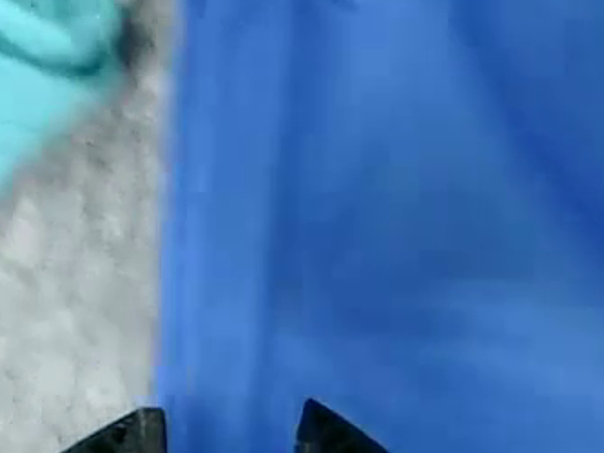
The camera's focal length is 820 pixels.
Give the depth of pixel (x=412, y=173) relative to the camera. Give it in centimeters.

14.9

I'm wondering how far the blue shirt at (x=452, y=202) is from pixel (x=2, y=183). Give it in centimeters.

8.1

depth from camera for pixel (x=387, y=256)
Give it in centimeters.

15.2

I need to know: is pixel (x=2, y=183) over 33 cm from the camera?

no

